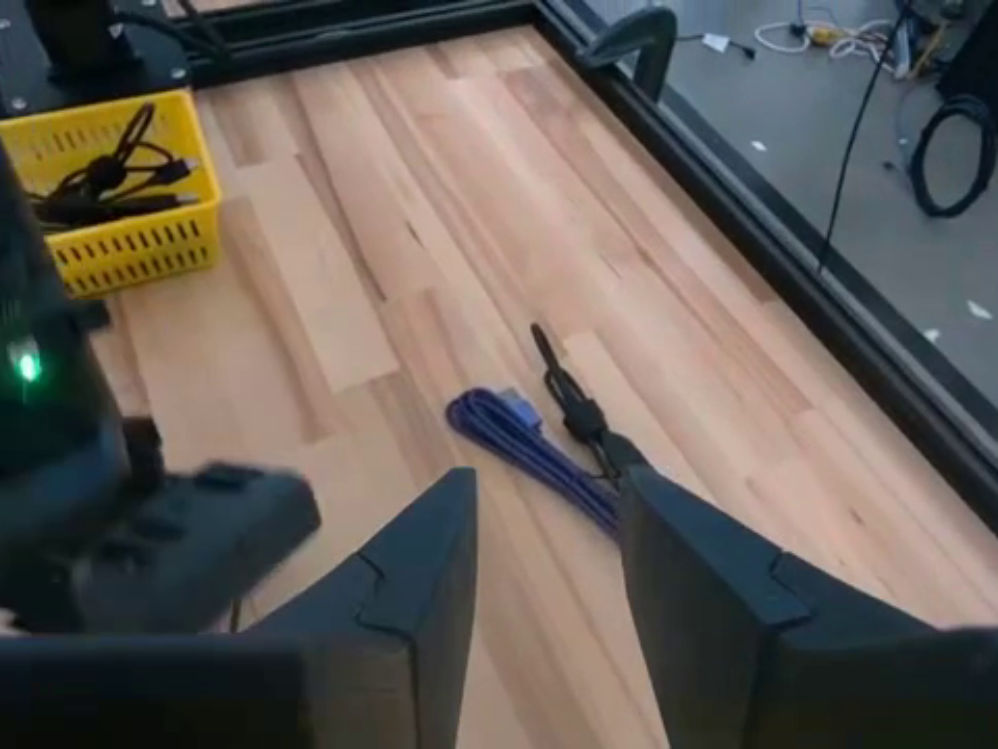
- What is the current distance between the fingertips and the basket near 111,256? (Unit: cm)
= 36.4
